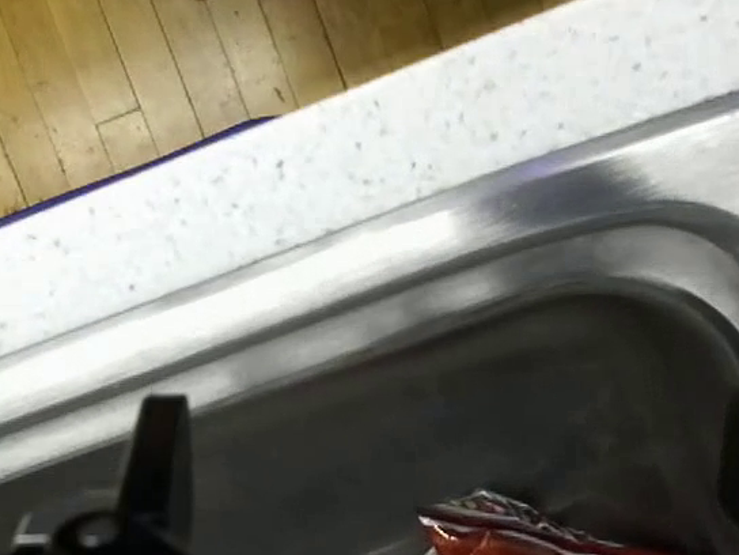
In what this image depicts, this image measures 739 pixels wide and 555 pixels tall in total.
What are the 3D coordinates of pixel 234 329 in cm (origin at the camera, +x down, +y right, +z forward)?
(1.7, -4.4, 31.6)

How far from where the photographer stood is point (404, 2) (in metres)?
1.15

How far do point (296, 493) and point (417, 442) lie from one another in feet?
0.20

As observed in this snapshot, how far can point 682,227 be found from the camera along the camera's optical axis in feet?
1.02

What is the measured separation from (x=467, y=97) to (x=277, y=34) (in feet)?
2.93

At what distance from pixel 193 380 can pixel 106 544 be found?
218mm

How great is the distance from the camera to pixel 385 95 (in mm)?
307

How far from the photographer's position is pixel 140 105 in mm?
1173

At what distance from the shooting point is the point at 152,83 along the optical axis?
1170 millimetres

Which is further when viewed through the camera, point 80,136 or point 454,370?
point 80,136

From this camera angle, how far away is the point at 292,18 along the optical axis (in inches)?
45.56

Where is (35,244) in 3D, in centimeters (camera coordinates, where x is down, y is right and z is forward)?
(-1.1, -10.9, 31.6)

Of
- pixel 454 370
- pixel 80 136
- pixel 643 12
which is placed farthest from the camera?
pixel 80 136

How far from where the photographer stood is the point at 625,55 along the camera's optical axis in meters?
0.30

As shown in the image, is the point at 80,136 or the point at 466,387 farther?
the point at 80,136

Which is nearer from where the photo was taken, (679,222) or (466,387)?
(679,222)

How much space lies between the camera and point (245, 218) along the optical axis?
31.3 cm

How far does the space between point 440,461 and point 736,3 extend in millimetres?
234

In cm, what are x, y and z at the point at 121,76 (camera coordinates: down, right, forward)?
(-23.9, -29.6, 116.8)

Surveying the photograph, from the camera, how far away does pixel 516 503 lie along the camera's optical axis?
0.44 metres

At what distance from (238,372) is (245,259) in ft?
0.12

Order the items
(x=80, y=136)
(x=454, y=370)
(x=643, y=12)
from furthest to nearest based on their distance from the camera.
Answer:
(x=80, y=136)
(x=454, y=370)
(x=643, y=12)

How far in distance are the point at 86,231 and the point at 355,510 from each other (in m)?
0.21
